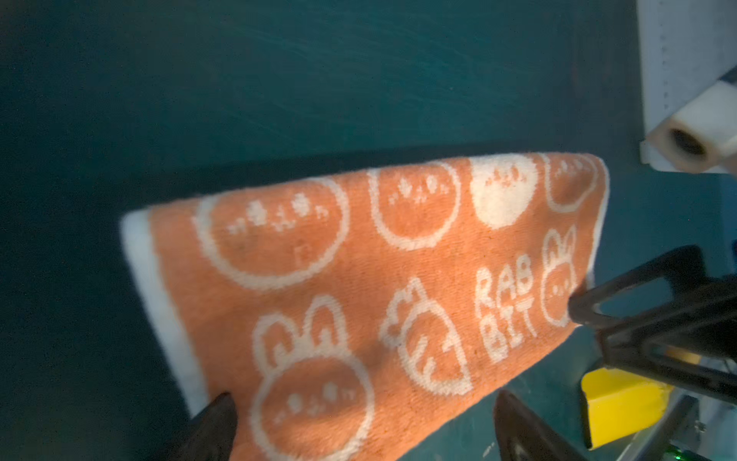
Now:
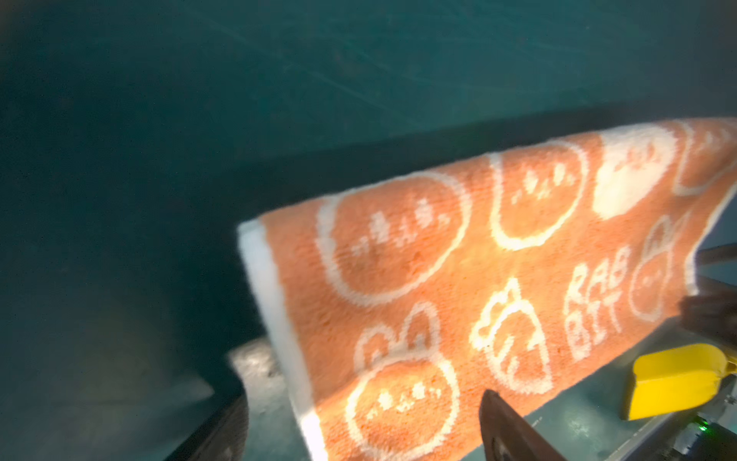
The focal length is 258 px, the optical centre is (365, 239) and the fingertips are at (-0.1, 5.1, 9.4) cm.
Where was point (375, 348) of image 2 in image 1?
[277, 341]
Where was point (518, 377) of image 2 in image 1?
[435, 378]
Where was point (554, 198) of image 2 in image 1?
[433, 203]
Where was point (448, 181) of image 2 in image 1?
[326, 182]
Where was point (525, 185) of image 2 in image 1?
[400, 190]
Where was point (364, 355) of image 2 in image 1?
[265, 348]
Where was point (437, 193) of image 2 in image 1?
[314, 189]
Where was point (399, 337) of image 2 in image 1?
[302, 331]
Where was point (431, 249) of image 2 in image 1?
[315, 238]
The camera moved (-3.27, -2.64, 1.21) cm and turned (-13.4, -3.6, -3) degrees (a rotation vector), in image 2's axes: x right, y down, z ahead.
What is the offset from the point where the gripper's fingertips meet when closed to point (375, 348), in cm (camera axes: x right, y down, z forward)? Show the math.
In image 1: (277, 341)
Lens distortion: small
With the camera's turn undone = (277, 341) rotated by (13.4, 3.6, 3) degrees = (296, 271)
Disparity in x = 296 - 375 = -79 px
Pixels from centre = 296 - 365 = -69 px
Depth = (focal length * move right - pixels from centre * move ahead) / disparity = (258 * (-3.27) - (-69) * 1.21) / (-79) = (-843.66 - (-83.49)) / (-79) = -760.17 / (-79) = 9.6 cm
Right of the camera ≈ 0.4 cm
Down from the camera ≈ 3.8 cm
From the fingertips = (right, down, depth) - fingertips = (0.4, 3.8, 9.6) - (-0.1, 5.1, 9.4) = (0.5, -1.3, 0.2) cm
Would the fingertips close on that exact spot? maybe
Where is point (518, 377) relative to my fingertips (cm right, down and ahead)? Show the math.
In image 1: (435, 378)
Lens distortion: small
With the camera's turn undone = (435, 378) rotated by (13.4, 3.6, 3) degrees = (440, 313)
Disparity in x = 440 - 518 = -78 px
Pixels from centre = 440 - 365 = 75 px
Depth = (focal length * move right - pixels from centre * move ahead) / disparity = (258 * (-3.27) - 75 * 1.21) / (-78) = (-843.66 - 90.75) / (-78) = -934.41 / (-78) = 12.0 cm
Right of the camera ≈ 7.1 cm
Down from the camera ≈ 6.0 cm
From the fingertips = (right, down, depth) - fingertips = (7.1, 6.0, 12.0) - (-0.1, 5.1, 9.4) = (7.2, 0.9, 2.6) cm
Would the fingertips close on that exact spot? no
